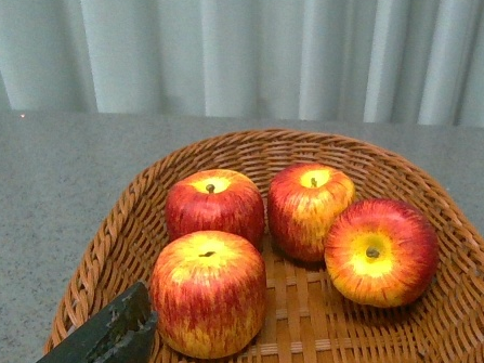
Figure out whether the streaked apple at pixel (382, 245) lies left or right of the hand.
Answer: right
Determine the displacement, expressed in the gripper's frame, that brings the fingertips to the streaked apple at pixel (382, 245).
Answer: right by 5.0 cm; down by 8.4 cm; forward by 13.3 cm
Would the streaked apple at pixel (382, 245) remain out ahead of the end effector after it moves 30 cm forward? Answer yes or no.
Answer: no
